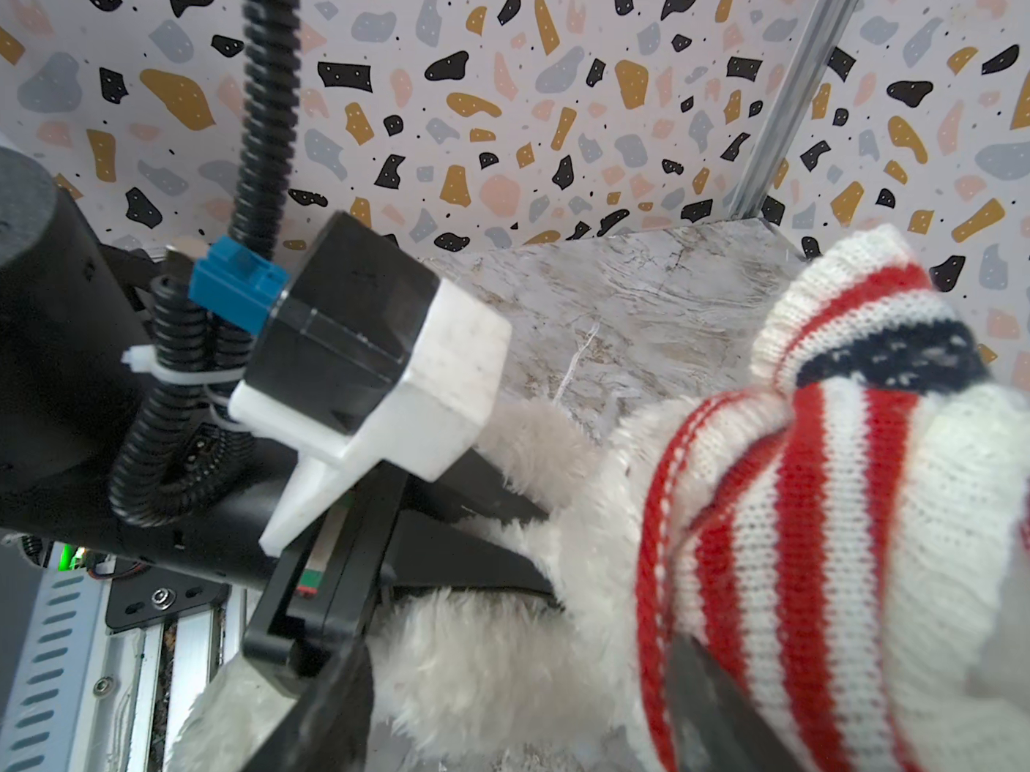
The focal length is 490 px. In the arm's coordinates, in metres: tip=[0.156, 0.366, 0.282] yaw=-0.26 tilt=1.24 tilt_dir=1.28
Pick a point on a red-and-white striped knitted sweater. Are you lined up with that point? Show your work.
Red-and-white striped knitted sweater: at (856, 554)
Where the gripper would land, going straight down: (495, 745)
Gap right in the picture ≈ 0.058 m
Gap up in the picture ≈ 0.010 m
Picture right, in the arm's axes = (cos(yaw), sin(yaw)) = (cos(-0.26), sin(-0.26)) = (0.966, -0.257)
Picture up, in the arm's axes = (-sin(yaw), cos(yaw)) = (0.257, 0.966)
Move = gap right · picture right + gap up · picture up = 0.058 · (0.966, -0.257) + 0.010 · (0.257, 0.966) = (0.059, -0.005) m
Target = tip + move = (0.156, 0.366) + (0.059, -0.005) = (0.215, 0.361) m
Distance to move = √(0.059² + (-0.005)²) = 0.059 m
Lined up (within 0.02 m)? 0.059 ≥ 0.02, so no
